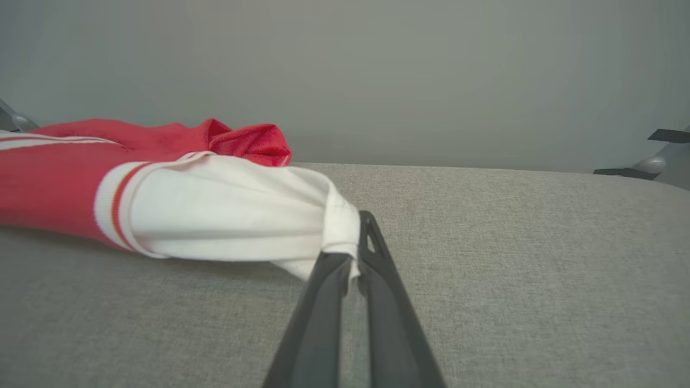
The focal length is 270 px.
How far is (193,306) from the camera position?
150mm

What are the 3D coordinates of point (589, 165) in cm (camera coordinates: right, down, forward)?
(42.3, -4.7, 44.1)

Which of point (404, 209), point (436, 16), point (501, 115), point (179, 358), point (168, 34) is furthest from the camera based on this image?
point (501, 115)

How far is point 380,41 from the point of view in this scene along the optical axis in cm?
31.1

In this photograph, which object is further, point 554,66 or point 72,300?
point 554,66

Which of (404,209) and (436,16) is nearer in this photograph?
(404,209)

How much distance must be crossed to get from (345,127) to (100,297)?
0.345m

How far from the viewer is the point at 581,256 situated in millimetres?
183

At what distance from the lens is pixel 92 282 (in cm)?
15.7

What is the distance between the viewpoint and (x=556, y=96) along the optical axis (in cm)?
34.9

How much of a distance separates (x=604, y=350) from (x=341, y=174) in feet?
0.679

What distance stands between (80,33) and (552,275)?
0.565 m

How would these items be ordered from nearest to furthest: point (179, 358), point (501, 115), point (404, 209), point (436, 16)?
point (179, 358) → point (404, 209) → point (436, 16) → point (501, 115)

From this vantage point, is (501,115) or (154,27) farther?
(501,115)

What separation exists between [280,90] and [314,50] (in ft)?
0.255

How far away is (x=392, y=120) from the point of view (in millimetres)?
399

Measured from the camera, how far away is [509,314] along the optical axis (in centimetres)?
15.4

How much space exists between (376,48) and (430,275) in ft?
0.894

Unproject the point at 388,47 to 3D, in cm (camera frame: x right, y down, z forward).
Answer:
(5.4, -17.6, 31.5)

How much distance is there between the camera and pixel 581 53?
0.302 metres

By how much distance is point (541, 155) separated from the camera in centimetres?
43.3

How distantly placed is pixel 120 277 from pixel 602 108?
56.9cm

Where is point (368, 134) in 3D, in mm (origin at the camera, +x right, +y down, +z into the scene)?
(39, -93, 423)
